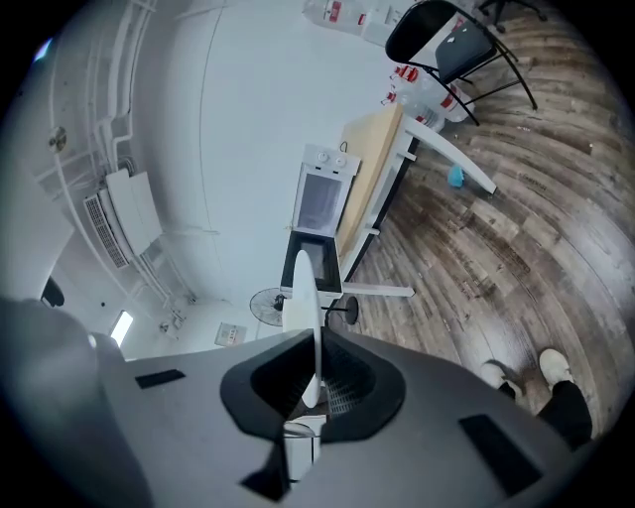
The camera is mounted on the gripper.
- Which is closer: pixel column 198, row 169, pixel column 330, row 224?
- pixel column 330, row 224
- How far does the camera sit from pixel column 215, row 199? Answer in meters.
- 1.46 m
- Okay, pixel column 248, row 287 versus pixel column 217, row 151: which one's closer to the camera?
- pixel column 217, row 151
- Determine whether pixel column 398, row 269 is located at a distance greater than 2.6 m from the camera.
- no
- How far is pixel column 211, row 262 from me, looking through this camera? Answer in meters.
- 2.10 m
